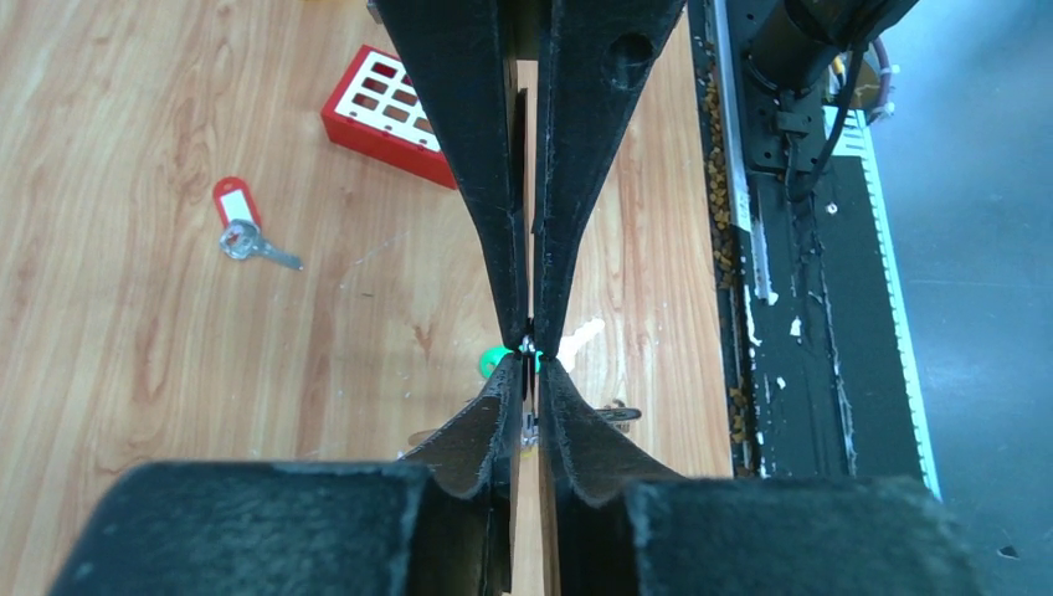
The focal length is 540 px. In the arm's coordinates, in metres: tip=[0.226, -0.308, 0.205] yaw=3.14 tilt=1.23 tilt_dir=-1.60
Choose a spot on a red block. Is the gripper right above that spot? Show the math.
Red block: at (374, 118)
Spot straight below the gripper: (499, 435)
Error right in the picture ≈ -0.090 m
Error up in the picture ≈ 0.196 m
Picture right, in the arm's axes = (cos(yaw), sin(yaw)) = (cos(3.14), sin(3.14)) = (-1.000, 0.002)
Picture up, in the arm's axes = (-sin(yaw), cos(yaw)) = (-0.002, -1.000)
Move = error right * picture right + error up * picture up = -0.090 * (-1.000, 0.002) + 0.196 * (-0.002, -1.000) = (0.090, -0.196) m
Target = tip + move = (0.226, -0.308) + (0.090, -0.196) = (0.316, -0.504) m
Length of the move = sqrt(0.090^2 + (-0.196)^2) = 0.216 m
Lined up (within 0.02 m)? 0.216 >= 0.02, so no
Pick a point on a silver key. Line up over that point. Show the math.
Silver key: at (242, 242)
Spot straight below the gripper: (499, 435)
Error right in the picture ≈ -0.168 m
Error up in the picture ≈ 0.115 m
Picture right, in the arm's axes = (cos(yaw), sin(yaw)) = (cos(3.14), sin(3.14)) = (-1.000, 0.002)
Picture up, in the arm's axes = (-sin(yaw), cos(yaw)) = (-0.002, -1.000)
Move = error right * picture right + error up * picture up = -0.168 * (-1.000, 0.002) + 0.115 * (-0.002, -1.000) = (0.168, -0.115) m
Target = tip + move = (0.226, -0.308) + (0.168, -0.115) = (0.394, -0.423) m
Length of the move = sqrt(0.168^2 + (-0.115)^2) = 0.204 m
Lined up before the move (within 0.02 m)? 0.204 >= 0.02, so no
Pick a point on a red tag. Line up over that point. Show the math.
Red tag: at (231, 195)
Spot straight below the gripper: (499, 435)
Error right in the picture ≈ -0.181 m
Error up in the picture ≈ 0.149 m
Picture right, in the arm's axes = (cos(yaw), sin(yaw)) = (cos(3.14), sin(3.14)) = (-1.000, 0.002)
Picture up, in the arm's axes = (-sin(yaw), cos(yaw)) = (-0.002, -1.000)
Move = error right * picture right + error up * picture up = -0.181 * (-1.000, 0.002) + 0.149 * (-0.002, -1.000) = (0.181, -0.149) m
Target = tip + move = (0.226, -0.308) + (0.181, -0.149) = (0.407, -0.457) m
Length of the move = sqrt(0.181^2 + (-0.149)^2) = 0.234 m
Lined up before the move (within 0.02 m)? 0.234 >= 0.02, so no
